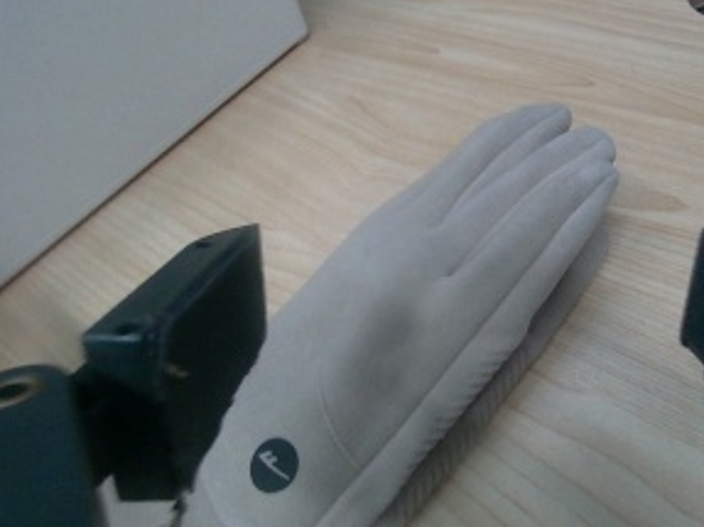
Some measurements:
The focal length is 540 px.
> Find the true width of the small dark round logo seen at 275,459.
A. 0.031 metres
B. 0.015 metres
B. 0.015 metres
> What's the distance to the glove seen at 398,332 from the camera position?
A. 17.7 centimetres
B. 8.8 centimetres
A. 17.7 centimetres
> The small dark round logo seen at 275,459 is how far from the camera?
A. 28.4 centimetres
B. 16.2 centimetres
B. 16.2 centimetres
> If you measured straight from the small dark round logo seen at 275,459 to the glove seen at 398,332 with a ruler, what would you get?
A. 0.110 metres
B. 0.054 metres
B. 0.054 metres
